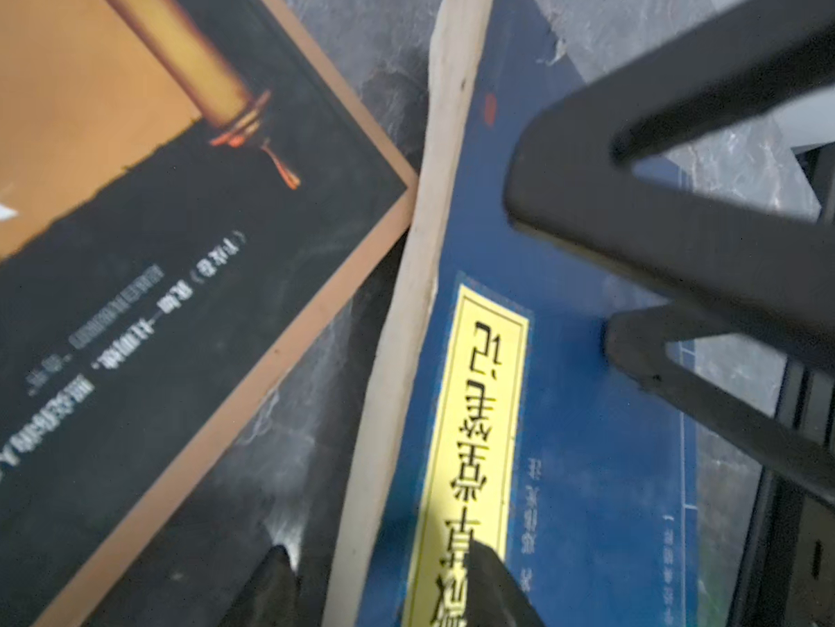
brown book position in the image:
(7, 310)
